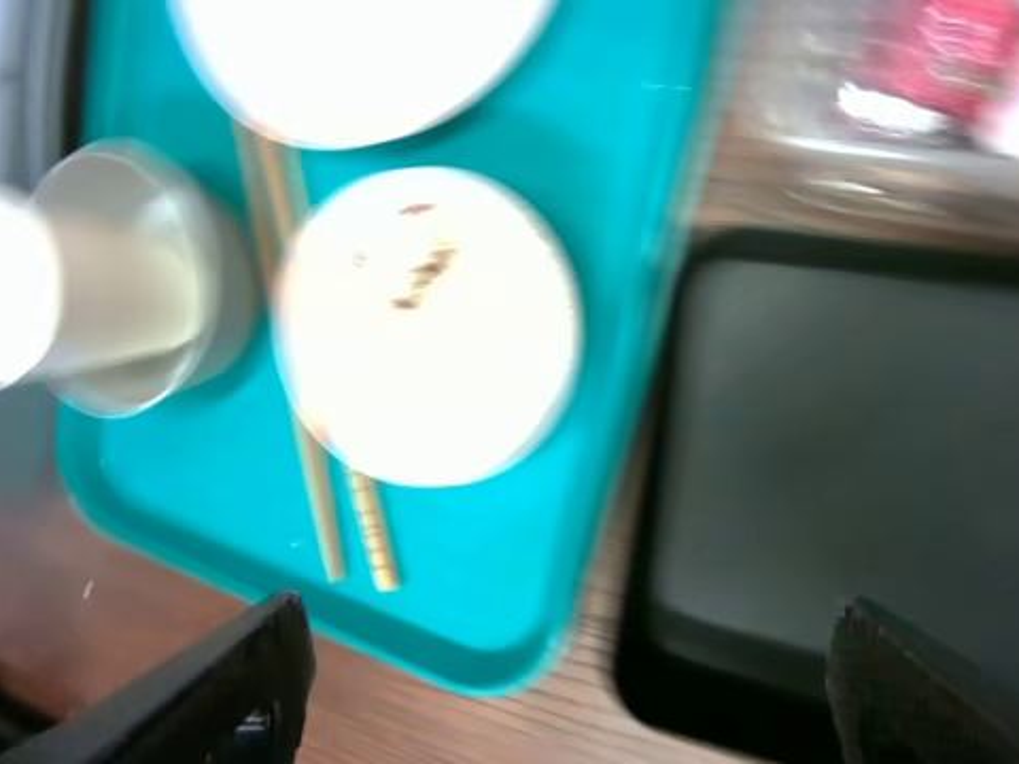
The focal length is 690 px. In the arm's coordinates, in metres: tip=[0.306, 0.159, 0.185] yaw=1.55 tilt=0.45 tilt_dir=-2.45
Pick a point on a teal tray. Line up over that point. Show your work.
Teal tray: at (179, 474)
Where the gripper would land: (710, 425)
Error right in the picture ~ -0.279 m
Error up in the picture ~ -0.044 m
Picture right, in the arm's axes = (cos(yaw), sin(yaw)) = (cos(1.55), sin(1.55)) = (0.021, 1.000)
Picture up, in the arm's axes = (-sin(yaw), cos(yaw)) = (-1.000, 0.021)
Move = error right * picture right + error up * picture up = -0.279 * (0.021, 1.000) + (-0.044) * (-1.000, 0.021) = (0.038, -0.280) m
Target = tip + move = (0.306, 0.159) + (0.038, -0.280) = (0.344, -0.121) m
Length of the move = sqrt(0.038**2 + (-0.280)**2) = 0.283 m
Lined up before the move (within 0.02 m)? 0.283 >= 0.02, so no
